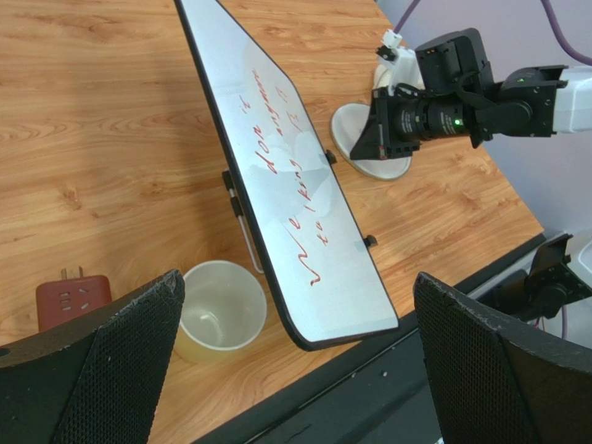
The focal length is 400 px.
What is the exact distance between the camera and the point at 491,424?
0.085 meters

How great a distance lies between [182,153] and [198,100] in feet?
0.343

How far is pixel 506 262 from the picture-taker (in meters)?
0.700

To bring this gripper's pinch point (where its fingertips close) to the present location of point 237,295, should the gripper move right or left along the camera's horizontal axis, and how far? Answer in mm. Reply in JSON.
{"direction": "left", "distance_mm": 56}

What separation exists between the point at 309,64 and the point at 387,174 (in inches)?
10.15

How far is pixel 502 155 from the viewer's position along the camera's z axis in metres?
0.877

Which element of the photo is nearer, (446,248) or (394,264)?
(394,264)

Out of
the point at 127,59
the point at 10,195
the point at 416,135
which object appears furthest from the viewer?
the point at 127,59

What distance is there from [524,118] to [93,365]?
1.508 ft

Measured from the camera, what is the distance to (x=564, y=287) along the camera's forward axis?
1.694 feet

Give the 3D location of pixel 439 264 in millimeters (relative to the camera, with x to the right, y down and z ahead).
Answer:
(226, 67, 626)

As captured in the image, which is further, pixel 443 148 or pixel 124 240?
pixel 443 148

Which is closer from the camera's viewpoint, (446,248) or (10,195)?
(10,195)

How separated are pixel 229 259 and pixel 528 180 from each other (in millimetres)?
700

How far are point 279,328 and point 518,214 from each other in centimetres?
58.0

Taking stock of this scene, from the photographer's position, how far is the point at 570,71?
41.6 cm

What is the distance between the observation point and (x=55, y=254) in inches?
15.89

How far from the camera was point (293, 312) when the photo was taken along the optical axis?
0.856 feet

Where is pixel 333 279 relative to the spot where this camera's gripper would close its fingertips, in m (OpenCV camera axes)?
(0.034, 0.032, 0.212)

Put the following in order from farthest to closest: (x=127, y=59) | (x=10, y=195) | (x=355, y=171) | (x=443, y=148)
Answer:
(x=443, y=148), (x=355, y=171), (x=127, y=59), (x=10, y=195)

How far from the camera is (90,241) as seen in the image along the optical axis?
424 mm

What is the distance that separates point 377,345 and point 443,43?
366 mm

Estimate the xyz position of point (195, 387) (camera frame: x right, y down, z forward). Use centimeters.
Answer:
(-10.0, 16.5, 39.6)

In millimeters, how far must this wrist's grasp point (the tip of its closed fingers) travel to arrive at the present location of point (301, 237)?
195

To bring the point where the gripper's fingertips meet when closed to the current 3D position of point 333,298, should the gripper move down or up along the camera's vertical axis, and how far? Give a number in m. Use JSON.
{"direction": "down", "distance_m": 0.044}

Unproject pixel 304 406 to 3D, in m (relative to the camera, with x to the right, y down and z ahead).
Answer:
(0.009, 0.200, 0.431)

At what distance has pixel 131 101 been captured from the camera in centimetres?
53.4
